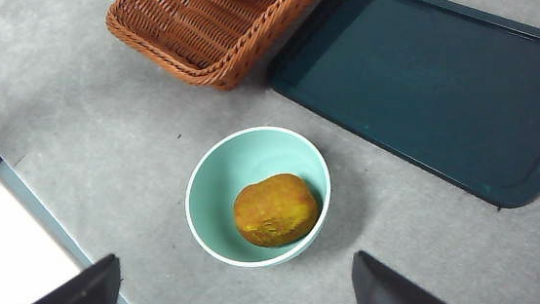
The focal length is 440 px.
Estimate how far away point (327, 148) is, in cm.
40.8
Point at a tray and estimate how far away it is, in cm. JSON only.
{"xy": [413, 75], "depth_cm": 40.7}
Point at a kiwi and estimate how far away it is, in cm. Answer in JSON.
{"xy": [276, 209], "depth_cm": 34.9}
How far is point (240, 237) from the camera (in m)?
0.39
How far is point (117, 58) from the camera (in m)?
0.55
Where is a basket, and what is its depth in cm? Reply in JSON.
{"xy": [200, 26], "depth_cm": 51.9}
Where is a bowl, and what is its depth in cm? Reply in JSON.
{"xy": [210, 193], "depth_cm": 38.9}
